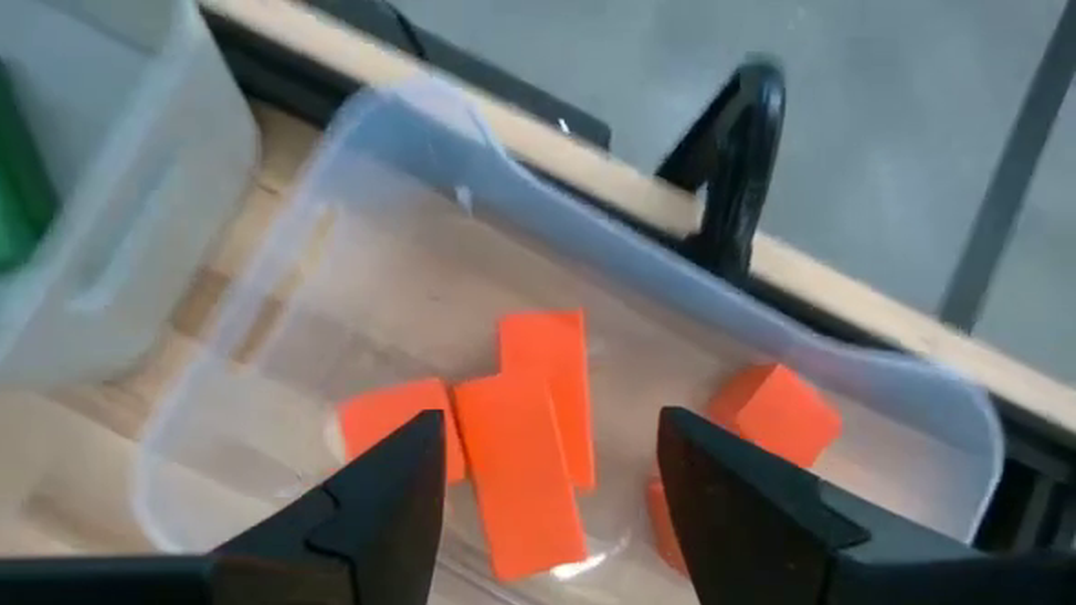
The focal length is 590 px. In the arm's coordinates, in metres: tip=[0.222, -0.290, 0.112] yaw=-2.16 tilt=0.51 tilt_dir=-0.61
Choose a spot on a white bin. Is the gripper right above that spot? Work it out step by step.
White bin: pixel (22, 331)
Where the gripper would land: (535, 425)
Offset right in the image ≈ -0.136 m
Offset up in the image ≈ 0.023 m
Image right, in the arm's axes = (cos(yaw), sin(yaw)) = (cos(-2.16), sin(-2.16)) = (-0.556, -0.831)
Image up, in the arm's axes = (-sin(yaw), cos(yaw)) = (0.831, -0.556)
Move = offset right × image right + offset up × image up = -0.136 × (-0.556, -0.831) + 0.023 × (0.831, -0.556) = (0.095, 0.100) m
Goal = tip + move = (0.222, -0.290) + (0.095, 0.100) = (0.317, -0.190) m
Length of the move = √(0.095² + 0.100²) = 0.138 m
Lined up (within 0.02 m)? 0.138 ≥ 0.02, so no
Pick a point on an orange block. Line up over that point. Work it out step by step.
Orange block: pixel (534, 532)
Where the gripper would land: (535, 425)
Offset right in the image ≈ -0.001 m
Offset up in the image ≈ -0.032 m
Image right, in the arm's axes = (cos(yaw), sin(yaw)) = (cos(-2.16), sin(-2.16)) = (-0.556, -0.831)
Image up, in the arm's axes = (-sin(yaw), cos(yaw)) = (0.831, -0.556)
Move = offset right × image right + offset up × image up = -0.001 × (-0.556, -0.831) + (-0.032) × (0.831, -0.556) = (-0.026, 0.019) m
Goal = tip + move = (0.222, -0.290) + (-0.026, 0.019) = (0.196, -0.271) m
Length of the move = √((-0.026)² + 0.019²) = 0.032 m
Lined up already (within 0.02 m)? 0.032 ≥ 0.02, so no
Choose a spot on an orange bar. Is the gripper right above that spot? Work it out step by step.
Orange bar: pixel (375, 412)
Where the gripper would land: (535, 425)
Offset right in the image ≈ -0.045 m
Offset up in the image ≈ 0.003 m
Image right, in the arm's axes = (cos(yaw), sin(yaw)) = (cos(-2.16), sin(-2.16)) = (-0.556, -0.831)
Image up, in the arm's axes = (-sin(yaw), cos(yaw)) = (0.831, -0.556)
Move = offset right × image right + offset up × image up = -0.045 × (-0.556, -0.831) + 0.003 × (0.831, -0.556) = (0.028, 0.036) m
Goal = tip + move = (0.222, -0.290) + (0.028, 0.036) = (0.250, -0.254) m
Length of the move = √(0.028² + 0.036²) = 0.046 m
Lined up (within 0.02 m)? 0.046 ≥ 0.02, so no
